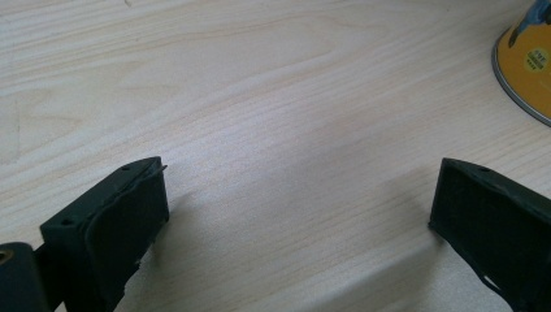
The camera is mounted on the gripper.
<question>What's the distance from my viewpoint to the table at pixel (273, 98)? Answer in a sentence.</question>
<answer>The distance from the camera to the table at pixel (273, 98) is 120 millimeters.</answer>
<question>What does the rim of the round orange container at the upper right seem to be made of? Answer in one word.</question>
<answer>Metal</answer>
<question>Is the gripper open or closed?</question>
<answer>It is open.</answer>
<question>Camera distance of pixel (265, 176)? Answer in a sentence.</question>
<answer>The camera sees pixel (265, 176) at a depth of 104 millimeters.</answer>
<question>I want to know how far the table at pixel (273, 98) is from pixel (452, 243). Answer in a sentence.</question>
<answer>Going straight from the table at pixel (273, 98) to pixel (452, 243) covers 82 millimeters.</answer>
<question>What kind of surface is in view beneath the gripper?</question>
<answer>It is a pale, flat surface with a light wood grain.</answer>
<question>What is the depth value of pixel (452, 243)? Answer in a sentence.</question>
<answer>The estimated depth of pixel (452, 243) from the camera is 79 millimeters.</answer>
